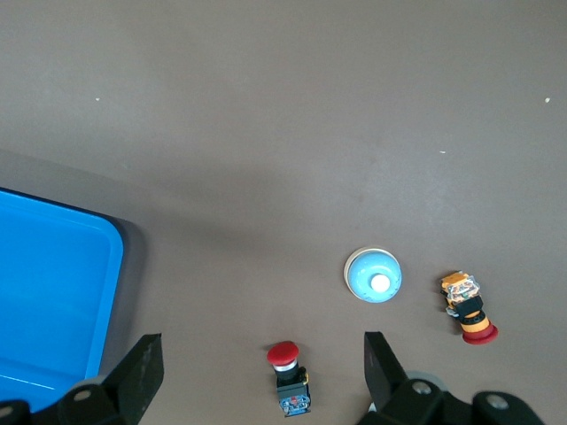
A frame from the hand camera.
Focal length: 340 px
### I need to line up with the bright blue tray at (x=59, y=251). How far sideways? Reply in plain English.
Best guess: 0.261 metres to the left.

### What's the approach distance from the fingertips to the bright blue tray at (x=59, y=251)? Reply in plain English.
The bright blue tray at (x=59, y=251): 0.252 metres.

